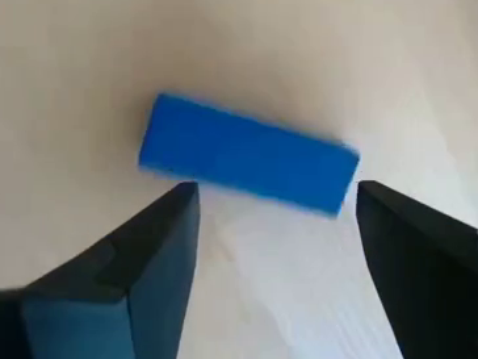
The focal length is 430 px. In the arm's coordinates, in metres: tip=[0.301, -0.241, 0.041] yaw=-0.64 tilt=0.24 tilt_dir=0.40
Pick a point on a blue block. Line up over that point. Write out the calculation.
Blue block: pixel (250, 155)
Spot straight below the gripper: (258, 178)
Gap right in the picture ≈ -0.002 m
Gap up in the picture ≈ 0.008 m
Picture right, in the arm's axes = (cos(yaw), sin(yaw)) = (cos(-0.64), sin(-0.64)) = (0.802, -0.597)
Picture up, in the arm's axes = (-sin(yaw), cos(yaw)) = (0.597, 0.802)
Move = gap right × picture right + gap up × picture up = -0.002 × (0.802, -0.597) + 0.008 × (0.597, 0.802) = (0.003, 0.008) m
New position = tip + move = (0.301, -0.241) + (0.003, 0.008) = (0.304, -0.233) m
Distance to move = √(0.003² + 0.008²) = 0.009 m
Lined up already (within 0.02 m)? 0.009 < 0.02, so yes
